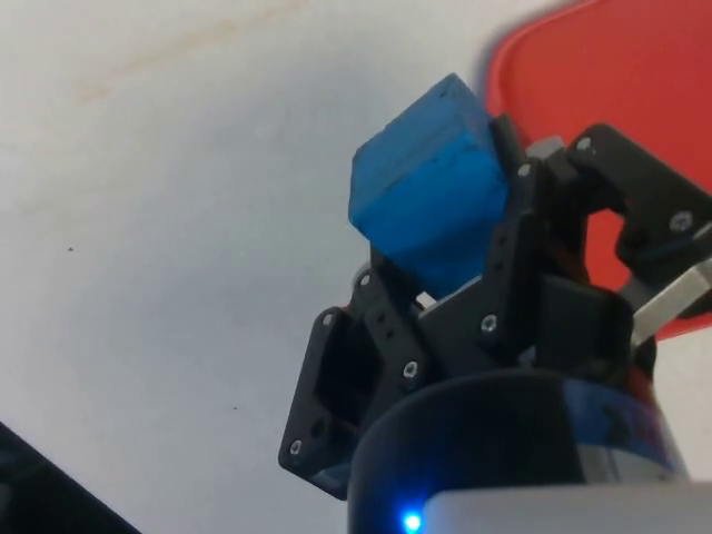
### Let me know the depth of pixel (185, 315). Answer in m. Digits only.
0.481

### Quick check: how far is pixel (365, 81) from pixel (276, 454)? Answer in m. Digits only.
0.349

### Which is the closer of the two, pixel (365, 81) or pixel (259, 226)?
pixel (365, 81)

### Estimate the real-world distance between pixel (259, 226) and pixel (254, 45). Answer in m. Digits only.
0.117

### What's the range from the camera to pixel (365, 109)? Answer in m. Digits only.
0.381

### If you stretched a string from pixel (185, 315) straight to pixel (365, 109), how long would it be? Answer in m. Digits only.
0.202

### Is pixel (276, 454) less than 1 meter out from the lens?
yes

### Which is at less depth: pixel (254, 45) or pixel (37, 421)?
pixel (254, 45)

